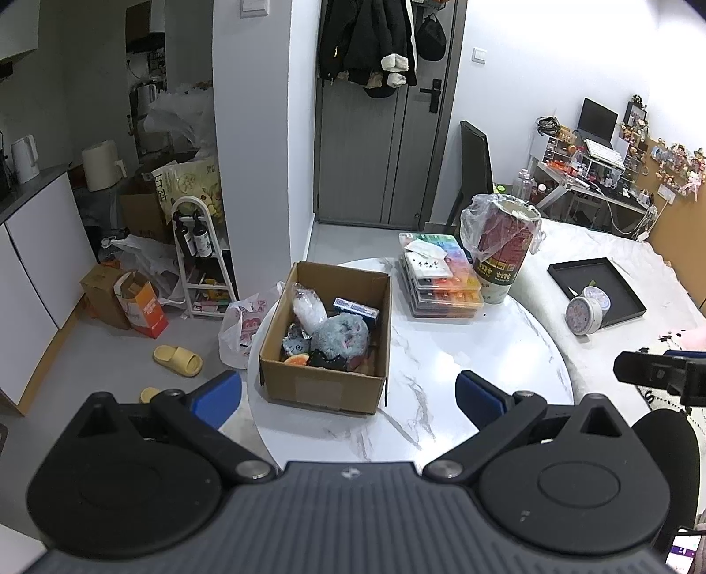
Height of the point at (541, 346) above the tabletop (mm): 0
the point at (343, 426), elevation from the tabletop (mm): 0
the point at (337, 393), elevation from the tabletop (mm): 61
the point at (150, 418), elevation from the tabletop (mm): 336
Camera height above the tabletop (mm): 419
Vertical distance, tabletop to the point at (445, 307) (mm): 22
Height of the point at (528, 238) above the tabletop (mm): 159
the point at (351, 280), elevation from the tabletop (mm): 74
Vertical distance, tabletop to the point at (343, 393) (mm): 62
